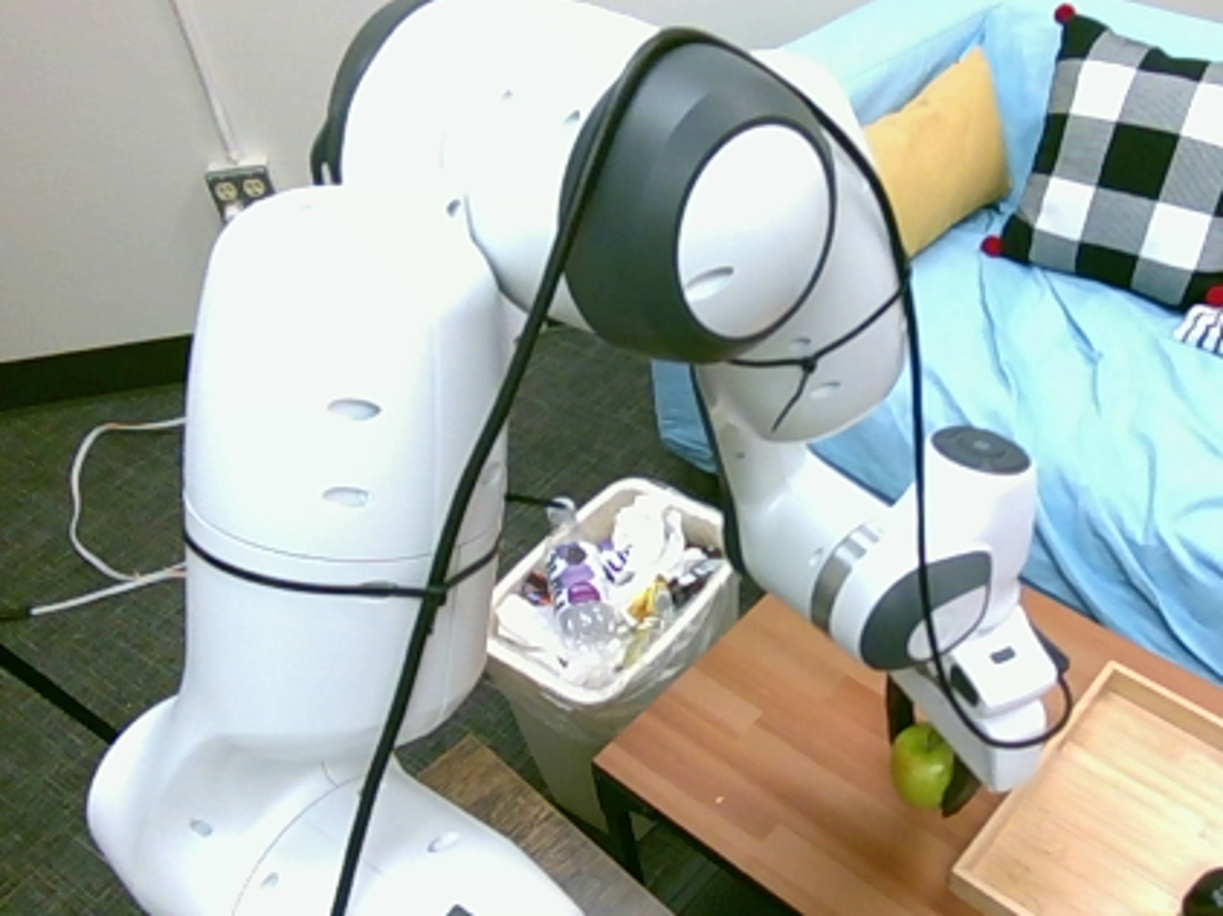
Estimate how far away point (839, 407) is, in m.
0.544
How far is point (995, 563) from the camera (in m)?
0.742
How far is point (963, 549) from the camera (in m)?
0.729
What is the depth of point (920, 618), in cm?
70.6
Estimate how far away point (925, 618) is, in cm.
70.7
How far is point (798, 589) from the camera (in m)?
0.749
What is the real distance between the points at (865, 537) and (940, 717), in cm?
22.1
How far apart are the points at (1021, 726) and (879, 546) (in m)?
0.191
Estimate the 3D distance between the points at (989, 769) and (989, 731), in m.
0.043
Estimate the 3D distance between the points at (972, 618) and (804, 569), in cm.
11.4
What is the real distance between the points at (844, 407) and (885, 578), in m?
0.188
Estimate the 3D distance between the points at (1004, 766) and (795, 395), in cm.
39.4
